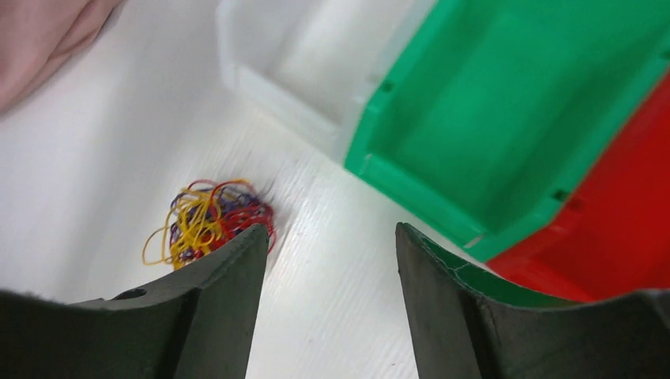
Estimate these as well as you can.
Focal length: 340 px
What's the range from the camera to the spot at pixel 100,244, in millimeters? 333 mm
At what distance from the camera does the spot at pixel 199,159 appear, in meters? 0.312 m
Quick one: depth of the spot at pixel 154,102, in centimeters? 32.2 cm
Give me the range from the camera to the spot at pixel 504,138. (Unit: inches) 10.3 in
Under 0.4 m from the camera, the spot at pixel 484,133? Yes
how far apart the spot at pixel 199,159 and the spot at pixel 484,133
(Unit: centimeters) 24.5 cm
